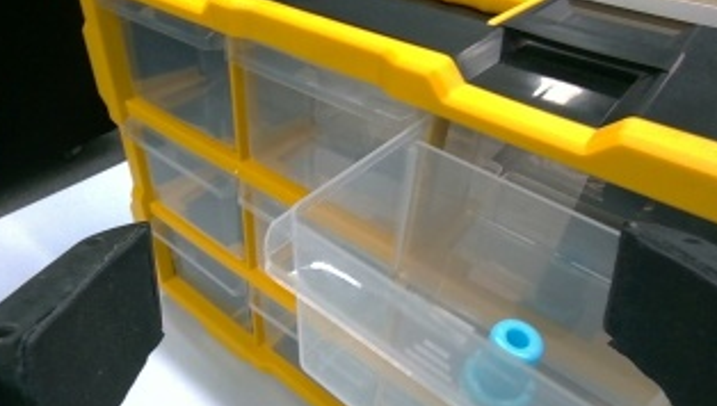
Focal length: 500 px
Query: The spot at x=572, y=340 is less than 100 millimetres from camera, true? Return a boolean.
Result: false
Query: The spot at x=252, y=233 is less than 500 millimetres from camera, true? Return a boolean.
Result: true
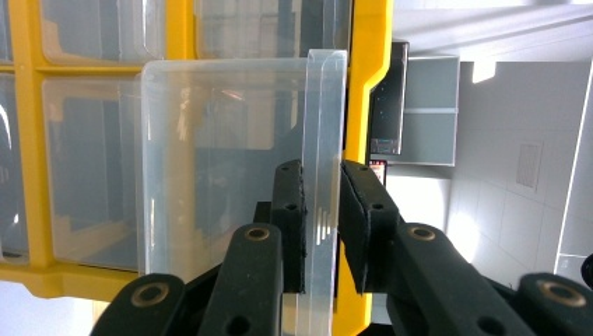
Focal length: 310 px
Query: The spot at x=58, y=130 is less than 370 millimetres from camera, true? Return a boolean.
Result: true
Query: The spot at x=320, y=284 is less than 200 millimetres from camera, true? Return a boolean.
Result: true
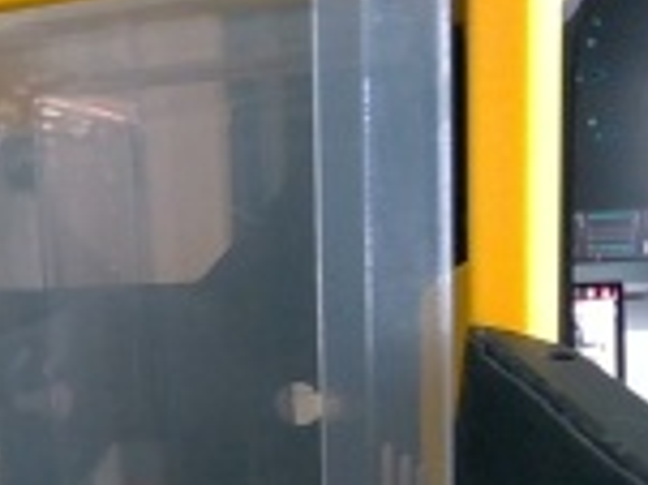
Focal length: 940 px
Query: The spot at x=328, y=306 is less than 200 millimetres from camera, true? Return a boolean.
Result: true
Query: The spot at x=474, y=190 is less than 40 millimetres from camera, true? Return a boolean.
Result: false
